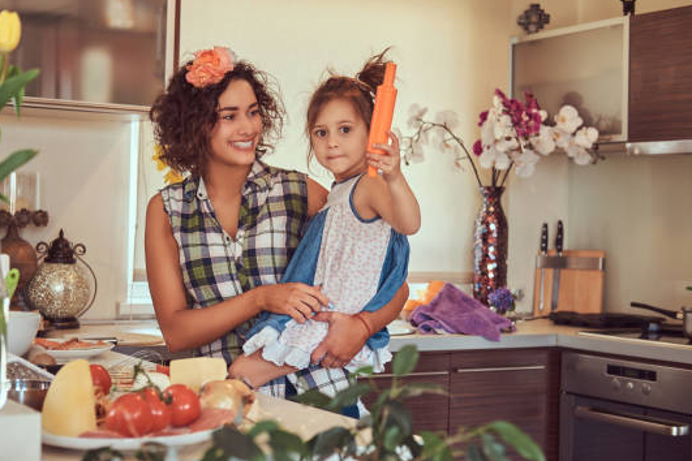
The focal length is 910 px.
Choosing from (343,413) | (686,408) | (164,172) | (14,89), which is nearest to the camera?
(14,89)

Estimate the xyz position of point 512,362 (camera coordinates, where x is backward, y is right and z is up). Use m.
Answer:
(-2.98, 0.55, -0.43)

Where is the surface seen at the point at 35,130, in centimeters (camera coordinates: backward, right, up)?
(-303, -104, 33)

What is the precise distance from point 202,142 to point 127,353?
2.86 ft

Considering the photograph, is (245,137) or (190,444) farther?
(245,137)

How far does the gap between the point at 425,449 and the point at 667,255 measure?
2910 millimetres

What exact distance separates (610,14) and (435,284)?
134cm

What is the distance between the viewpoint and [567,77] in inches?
136

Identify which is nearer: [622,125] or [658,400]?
[658,400]

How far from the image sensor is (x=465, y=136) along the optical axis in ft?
12.5

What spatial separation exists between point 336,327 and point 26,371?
0.62 m

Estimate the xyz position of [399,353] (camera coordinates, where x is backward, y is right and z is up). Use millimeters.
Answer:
(-829, 49, -112)

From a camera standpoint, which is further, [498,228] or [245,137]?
[498,228]

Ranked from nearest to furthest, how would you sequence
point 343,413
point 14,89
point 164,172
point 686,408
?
point 14,89
point 343,413
point 686,408
point 164,172

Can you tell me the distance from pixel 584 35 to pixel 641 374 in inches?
52.0

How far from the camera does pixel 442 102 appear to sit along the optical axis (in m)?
3.76

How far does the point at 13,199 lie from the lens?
3005mm

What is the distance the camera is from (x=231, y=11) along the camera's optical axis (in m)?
3.28

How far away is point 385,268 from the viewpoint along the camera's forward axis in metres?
1.92

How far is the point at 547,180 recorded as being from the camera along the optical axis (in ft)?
12.7

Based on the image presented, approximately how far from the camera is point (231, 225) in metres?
1.95

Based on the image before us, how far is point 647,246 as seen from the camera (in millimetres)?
3525

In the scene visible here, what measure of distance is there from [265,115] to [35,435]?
4.06 ft
